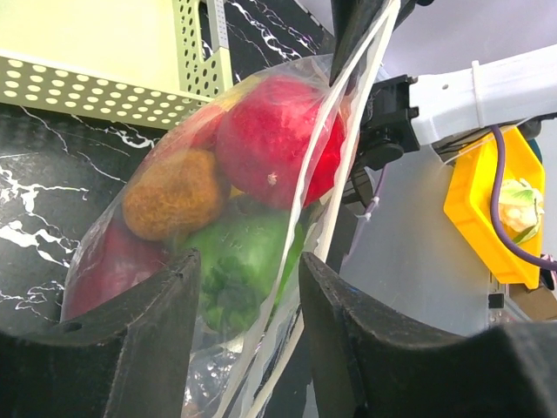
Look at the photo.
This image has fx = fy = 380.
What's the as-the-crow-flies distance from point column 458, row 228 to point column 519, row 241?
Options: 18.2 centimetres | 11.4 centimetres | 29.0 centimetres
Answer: 18.2 centimetres
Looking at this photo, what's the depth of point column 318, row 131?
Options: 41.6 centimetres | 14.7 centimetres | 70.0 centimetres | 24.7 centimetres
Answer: 14.7 centimetres
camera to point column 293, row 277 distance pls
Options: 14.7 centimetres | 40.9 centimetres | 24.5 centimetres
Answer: 14.7 centimetres
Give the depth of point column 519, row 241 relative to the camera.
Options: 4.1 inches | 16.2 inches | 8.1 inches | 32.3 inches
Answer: 32.3 inches
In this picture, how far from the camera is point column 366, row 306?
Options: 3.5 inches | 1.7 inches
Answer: 3.5 inches
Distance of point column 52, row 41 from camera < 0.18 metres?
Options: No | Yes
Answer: No
